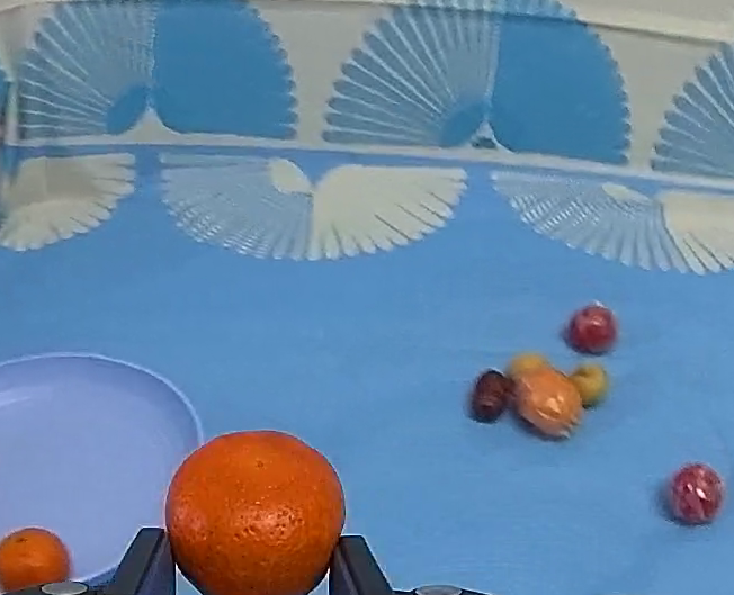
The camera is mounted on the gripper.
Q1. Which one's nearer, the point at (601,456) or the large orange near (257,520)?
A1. The large orange near (257,520) sits closer.

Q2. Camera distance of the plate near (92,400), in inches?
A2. Approximately 19.6 inches.

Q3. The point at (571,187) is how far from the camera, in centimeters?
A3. It's 74.2 centimeters away.

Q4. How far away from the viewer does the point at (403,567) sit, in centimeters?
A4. Close to 40.1 centimeters.

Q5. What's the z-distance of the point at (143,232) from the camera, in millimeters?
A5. Looks like 708 millimeters.

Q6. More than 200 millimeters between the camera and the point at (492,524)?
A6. Yes

